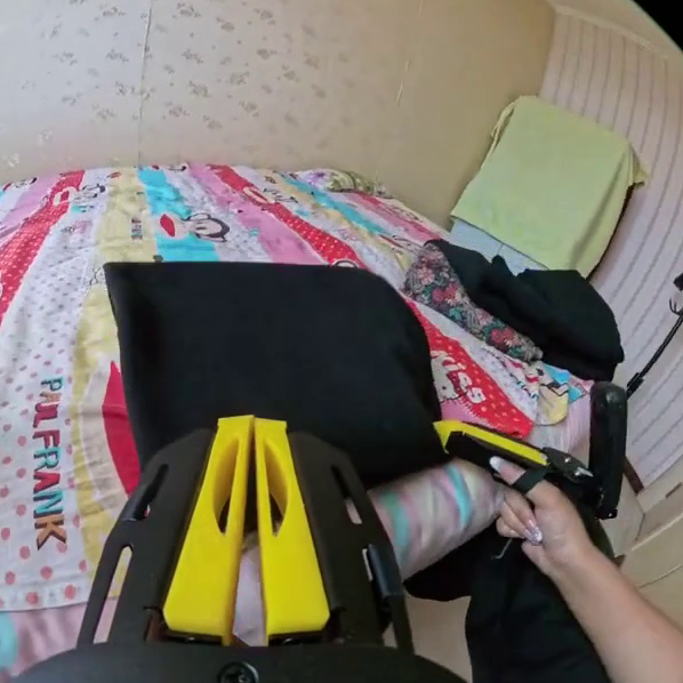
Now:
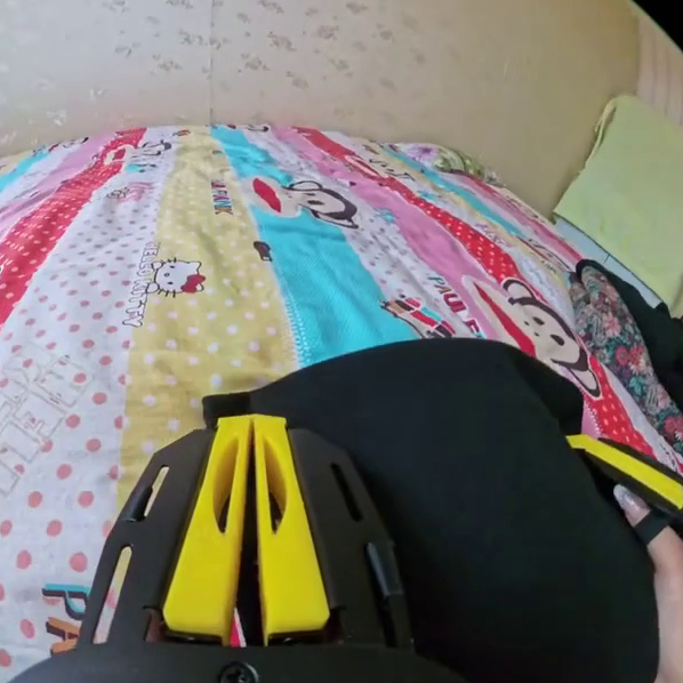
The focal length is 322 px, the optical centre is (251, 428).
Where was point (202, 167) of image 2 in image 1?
[127, 207]
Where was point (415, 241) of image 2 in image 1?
[269, 246]
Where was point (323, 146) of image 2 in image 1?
[228, 181]
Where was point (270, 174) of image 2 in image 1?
[175, 209]
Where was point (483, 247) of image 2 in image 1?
[327, 243]
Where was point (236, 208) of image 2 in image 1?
[146, 236]
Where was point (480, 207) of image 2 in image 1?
[353, 216]
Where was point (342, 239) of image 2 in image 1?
[212, 250]
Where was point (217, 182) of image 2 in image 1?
[136, 218]
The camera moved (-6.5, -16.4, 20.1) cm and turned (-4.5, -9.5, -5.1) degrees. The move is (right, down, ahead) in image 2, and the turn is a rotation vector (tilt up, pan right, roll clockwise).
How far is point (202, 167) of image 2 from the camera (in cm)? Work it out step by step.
In image 1: (127, 207)
Lens distortion: too large to triangulate
Depth ≈ 51.0 cm
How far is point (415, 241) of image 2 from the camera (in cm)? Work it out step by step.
In image 1: (269, 246)
Lens distortion: too large to triangulate
Depth ≈ 40.2 cm
